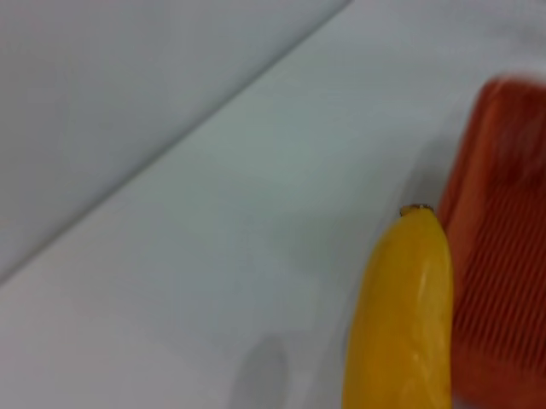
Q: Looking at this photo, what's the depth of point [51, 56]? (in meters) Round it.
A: Roughly 0.40 meters from the viewpoint.
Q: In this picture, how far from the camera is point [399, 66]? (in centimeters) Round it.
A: 64 centimeters, roughly.
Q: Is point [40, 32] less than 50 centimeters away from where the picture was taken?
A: Yep.
